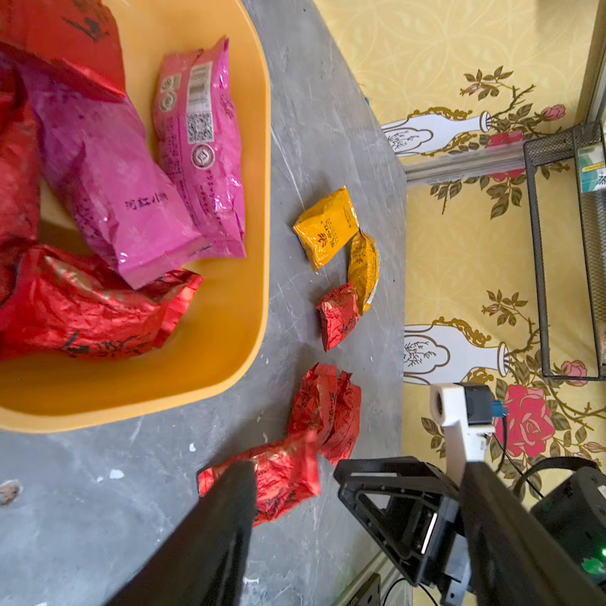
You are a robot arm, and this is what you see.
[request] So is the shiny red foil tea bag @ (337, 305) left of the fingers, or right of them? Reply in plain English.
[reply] Should be left.
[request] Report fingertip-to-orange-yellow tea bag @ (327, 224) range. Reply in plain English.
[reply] About 336 mm from the orange-yellow tea bag @ (327, 224).
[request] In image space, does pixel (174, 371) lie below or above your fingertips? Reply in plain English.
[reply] Pixel (174, 371) appears above the fingertips in the picture.
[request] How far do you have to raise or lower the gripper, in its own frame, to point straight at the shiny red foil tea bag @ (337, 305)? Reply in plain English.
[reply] The up/down move of the end effector in its own frame that lines it up with the shiny red foil tea bag @ (337, 305) is 125 mm down.
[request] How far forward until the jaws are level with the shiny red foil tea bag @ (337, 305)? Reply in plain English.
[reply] 301 mm or so.
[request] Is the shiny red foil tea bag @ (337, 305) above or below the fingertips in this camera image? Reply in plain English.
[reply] In the camera image, the shiny red foil tea bag @ (337, 305) is above the fingertips.
